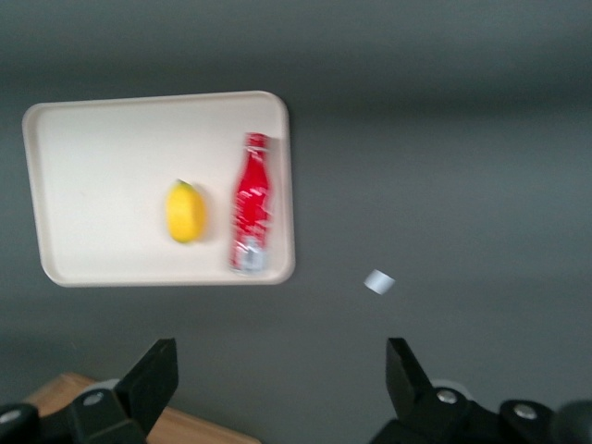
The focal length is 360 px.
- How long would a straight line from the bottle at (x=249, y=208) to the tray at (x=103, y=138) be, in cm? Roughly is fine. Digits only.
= 24
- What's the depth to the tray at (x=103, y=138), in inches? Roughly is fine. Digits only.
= 20
